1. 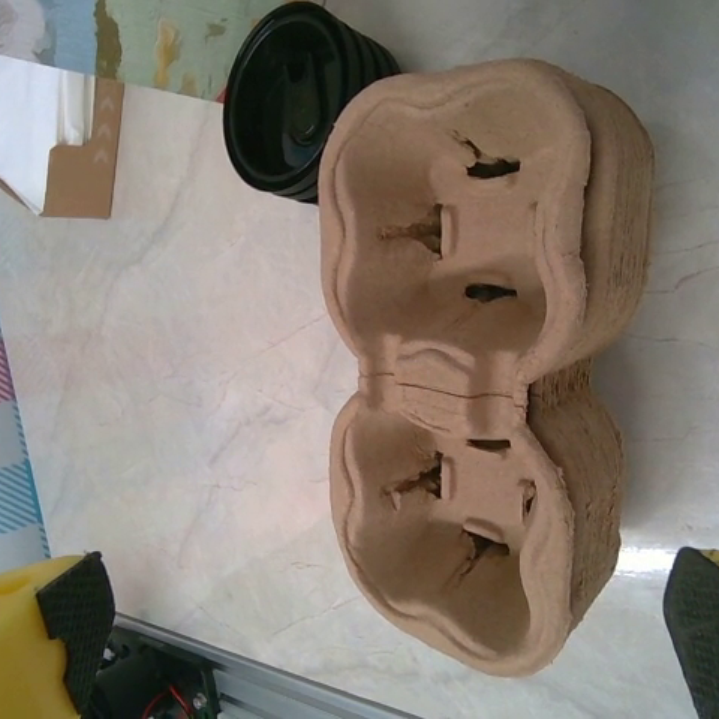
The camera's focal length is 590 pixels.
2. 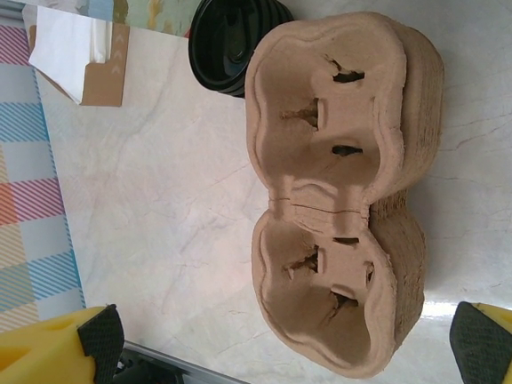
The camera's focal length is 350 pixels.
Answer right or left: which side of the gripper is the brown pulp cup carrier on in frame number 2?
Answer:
right
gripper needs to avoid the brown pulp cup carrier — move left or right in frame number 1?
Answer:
left
